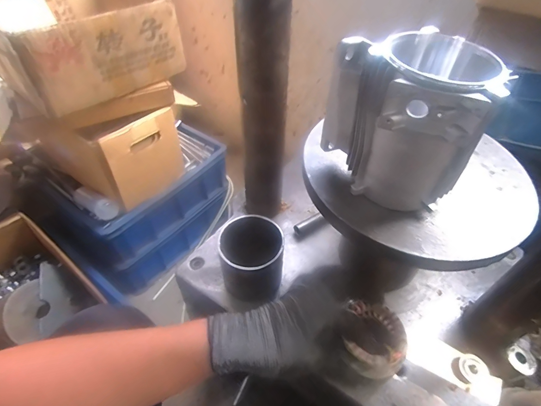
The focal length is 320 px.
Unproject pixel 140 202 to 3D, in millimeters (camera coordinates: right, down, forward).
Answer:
(-294, -2, 772)

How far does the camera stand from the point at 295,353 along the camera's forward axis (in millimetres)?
314

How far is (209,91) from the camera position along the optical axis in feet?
4.199

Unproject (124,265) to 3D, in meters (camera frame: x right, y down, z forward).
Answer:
(-0.360, 0.156, 0.848)

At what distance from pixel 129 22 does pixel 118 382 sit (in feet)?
1.751

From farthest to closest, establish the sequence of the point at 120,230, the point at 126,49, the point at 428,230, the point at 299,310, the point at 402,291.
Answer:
the point at 120,230 → the point at 126,49 → the point at 402,291 → the point at 299,310 → the point at 428,230

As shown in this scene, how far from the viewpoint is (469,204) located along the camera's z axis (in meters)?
0.328

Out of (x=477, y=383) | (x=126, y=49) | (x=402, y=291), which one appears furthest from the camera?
(x=126, y=49)

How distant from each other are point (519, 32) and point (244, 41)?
470 mm

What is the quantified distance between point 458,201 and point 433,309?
0.663 ft

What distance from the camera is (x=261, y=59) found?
0.360 metres

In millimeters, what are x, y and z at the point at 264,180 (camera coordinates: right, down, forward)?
(-7, -36, 510)

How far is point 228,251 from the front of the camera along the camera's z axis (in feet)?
1.358

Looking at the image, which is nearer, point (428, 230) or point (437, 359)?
point (428, 230)

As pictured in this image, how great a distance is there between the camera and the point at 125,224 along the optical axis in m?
0.764

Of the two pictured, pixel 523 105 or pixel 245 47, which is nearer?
pixel 245 47

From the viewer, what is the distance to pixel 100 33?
529 millimetres

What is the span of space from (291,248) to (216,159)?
1.556 feet

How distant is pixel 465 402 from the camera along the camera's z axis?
14.76 inches

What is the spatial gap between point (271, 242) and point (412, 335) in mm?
235

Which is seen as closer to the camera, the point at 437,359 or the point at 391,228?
the point at 391,228

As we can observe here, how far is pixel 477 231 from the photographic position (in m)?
0.302

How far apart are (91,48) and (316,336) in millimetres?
540
